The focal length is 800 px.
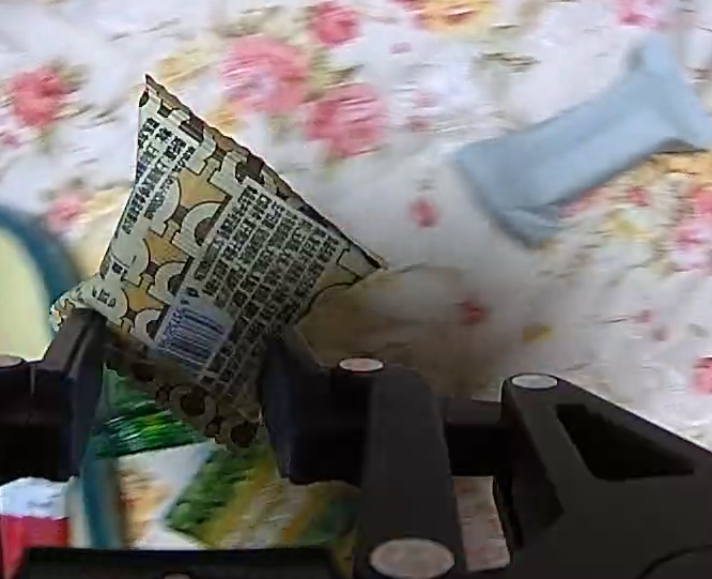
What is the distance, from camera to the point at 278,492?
237 mm

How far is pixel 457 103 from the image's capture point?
0.812 ft

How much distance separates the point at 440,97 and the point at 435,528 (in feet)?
0.645

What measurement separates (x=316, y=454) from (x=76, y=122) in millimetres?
191

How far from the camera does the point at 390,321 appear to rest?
25.0 centimetres

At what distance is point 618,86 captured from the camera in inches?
8.96

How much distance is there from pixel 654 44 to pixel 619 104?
0.101ft

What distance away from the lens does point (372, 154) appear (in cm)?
24.8

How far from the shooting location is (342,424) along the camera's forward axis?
100mm

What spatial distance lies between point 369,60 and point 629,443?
189mm

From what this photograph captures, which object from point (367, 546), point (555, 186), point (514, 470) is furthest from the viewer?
point (555, 186)

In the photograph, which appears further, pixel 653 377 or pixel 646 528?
pixel 653 377

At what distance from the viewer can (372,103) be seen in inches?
9.74

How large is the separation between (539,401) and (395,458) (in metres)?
0.022

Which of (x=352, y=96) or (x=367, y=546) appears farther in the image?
(x=352, y=96)

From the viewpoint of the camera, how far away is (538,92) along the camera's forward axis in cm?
24.7

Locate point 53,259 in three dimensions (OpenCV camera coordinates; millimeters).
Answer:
(-97, -8, 246)

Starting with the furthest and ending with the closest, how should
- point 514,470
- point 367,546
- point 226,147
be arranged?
1. point 226,147
2. point 514,470
3. point 367,546

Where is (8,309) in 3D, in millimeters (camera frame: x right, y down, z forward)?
(-116, 10, 251)

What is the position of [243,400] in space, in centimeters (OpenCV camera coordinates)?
(-1.9, 1.9, 13.6)

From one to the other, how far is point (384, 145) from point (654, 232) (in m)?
0.093

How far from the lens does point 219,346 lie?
13.1 cm

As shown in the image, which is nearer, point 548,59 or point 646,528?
point 646,528
